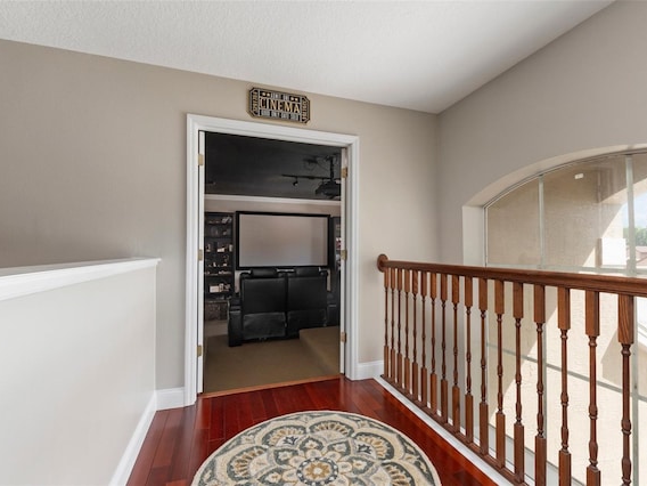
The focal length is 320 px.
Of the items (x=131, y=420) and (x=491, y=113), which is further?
(x=491, y=113)

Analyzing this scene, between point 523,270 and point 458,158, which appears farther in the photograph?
point 458,158

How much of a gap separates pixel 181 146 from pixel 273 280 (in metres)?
2.97

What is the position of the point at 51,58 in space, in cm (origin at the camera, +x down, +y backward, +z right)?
(-120, -216, -177)

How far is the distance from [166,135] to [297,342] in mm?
3215

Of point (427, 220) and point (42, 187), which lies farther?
point (427, 220)

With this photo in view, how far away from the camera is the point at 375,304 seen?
2.83 metres

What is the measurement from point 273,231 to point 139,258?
15.6 feet

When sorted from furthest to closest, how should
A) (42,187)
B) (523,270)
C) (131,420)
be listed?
(42,187) > (131,420) > (523,270)

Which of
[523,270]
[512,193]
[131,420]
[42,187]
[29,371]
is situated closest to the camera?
[29,371]

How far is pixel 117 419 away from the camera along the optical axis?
1.46 meters

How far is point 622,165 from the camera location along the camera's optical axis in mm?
1884

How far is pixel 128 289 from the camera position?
5.33 ft

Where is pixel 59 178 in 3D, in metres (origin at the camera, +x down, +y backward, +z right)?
(-0.42, -2.15, -1.72)

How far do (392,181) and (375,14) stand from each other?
1.40m

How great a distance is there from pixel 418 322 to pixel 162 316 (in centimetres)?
213

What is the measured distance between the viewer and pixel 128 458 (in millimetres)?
1598

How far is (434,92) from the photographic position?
2660 mm

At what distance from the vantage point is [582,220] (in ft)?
6.87

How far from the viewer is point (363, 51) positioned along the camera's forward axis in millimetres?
2109

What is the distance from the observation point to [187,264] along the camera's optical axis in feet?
7.72

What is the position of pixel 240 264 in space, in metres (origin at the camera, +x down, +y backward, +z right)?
(0.43, -6.62, -1.68)

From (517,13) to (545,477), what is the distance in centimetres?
235
